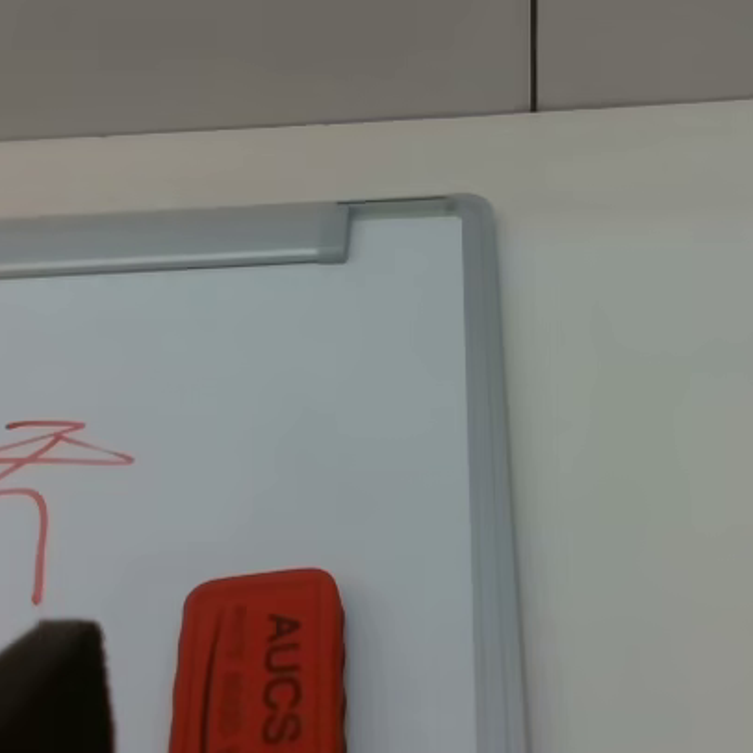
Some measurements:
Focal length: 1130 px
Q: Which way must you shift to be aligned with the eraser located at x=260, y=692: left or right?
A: left
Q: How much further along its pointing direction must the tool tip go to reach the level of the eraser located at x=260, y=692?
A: 8.7 in
